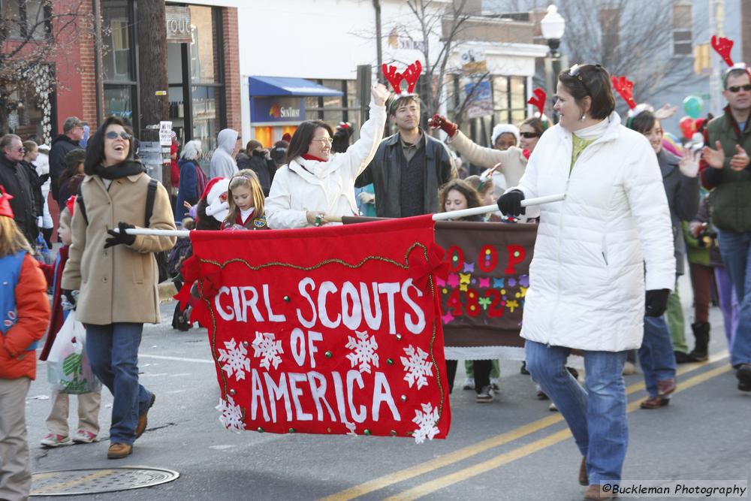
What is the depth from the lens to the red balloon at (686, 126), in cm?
1864.8
